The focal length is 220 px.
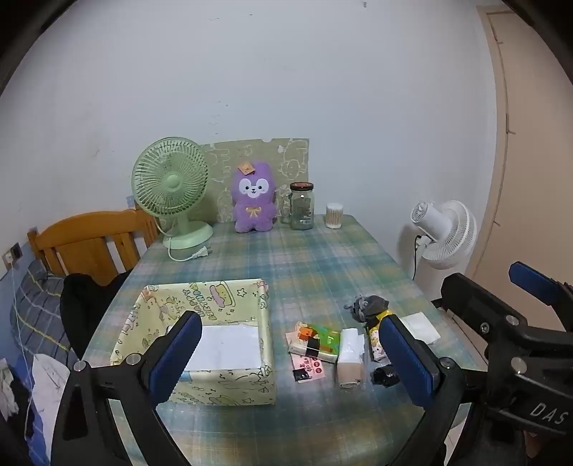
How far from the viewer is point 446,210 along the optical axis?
2.353 ft

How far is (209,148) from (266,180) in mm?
223

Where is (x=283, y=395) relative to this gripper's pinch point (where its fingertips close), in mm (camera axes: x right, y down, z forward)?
(-7, 159, 119)

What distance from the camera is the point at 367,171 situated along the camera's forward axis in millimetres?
748

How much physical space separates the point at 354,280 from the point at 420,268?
809 millimetres

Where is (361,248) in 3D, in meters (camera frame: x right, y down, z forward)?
(0.203, -0.008, 0.593)

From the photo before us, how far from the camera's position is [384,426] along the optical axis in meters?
0.194

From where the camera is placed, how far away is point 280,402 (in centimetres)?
24.2

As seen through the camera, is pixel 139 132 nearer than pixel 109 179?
Yes

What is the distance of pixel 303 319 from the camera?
37.5cm

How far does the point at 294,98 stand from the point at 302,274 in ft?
1.822

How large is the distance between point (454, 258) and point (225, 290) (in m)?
0.764

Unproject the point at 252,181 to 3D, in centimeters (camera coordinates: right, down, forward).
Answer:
(-11.2, -21.2, 65.0)

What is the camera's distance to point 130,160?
58.5 centimetres

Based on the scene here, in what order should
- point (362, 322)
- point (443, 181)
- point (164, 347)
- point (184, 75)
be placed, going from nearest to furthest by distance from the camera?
point (164, 347), point (362, 322), point (184, 75), point (443, 181)

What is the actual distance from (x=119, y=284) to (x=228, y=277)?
25.95 inches

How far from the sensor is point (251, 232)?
2.246ft

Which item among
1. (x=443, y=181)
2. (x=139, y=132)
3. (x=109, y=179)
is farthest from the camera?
(x=443, y=181)

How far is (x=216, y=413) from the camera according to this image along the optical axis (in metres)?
0.219

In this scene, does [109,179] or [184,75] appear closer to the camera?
[184,75]

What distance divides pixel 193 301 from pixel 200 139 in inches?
21.68

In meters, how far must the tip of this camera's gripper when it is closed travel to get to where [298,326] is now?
0.205

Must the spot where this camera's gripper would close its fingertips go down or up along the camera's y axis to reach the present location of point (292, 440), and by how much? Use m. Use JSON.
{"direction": "down", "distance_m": 0.192}

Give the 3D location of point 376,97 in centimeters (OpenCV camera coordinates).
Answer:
(31.5, -55.3, 60.7)

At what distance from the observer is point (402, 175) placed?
2.523ft

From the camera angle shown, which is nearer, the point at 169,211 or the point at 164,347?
the point at 164,347

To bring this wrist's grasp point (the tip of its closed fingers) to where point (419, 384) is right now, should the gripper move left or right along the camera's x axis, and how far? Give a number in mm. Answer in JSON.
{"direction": "right", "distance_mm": 49}
